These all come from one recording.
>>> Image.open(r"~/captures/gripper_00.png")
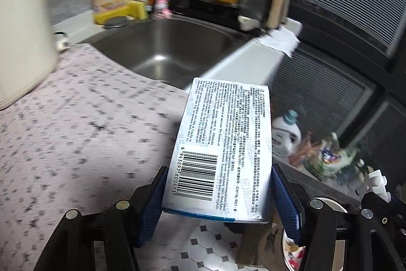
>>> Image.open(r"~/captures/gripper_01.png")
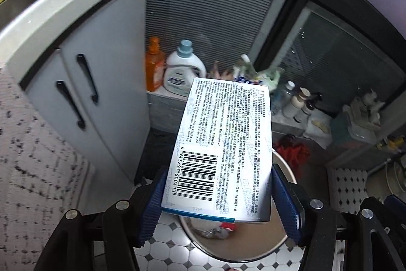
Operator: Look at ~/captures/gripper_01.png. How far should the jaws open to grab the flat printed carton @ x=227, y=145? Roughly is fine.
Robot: Just about 6 centimeters.
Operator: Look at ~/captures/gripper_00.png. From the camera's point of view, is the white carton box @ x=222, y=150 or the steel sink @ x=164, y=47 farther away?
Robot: The steel sink lies farther out.
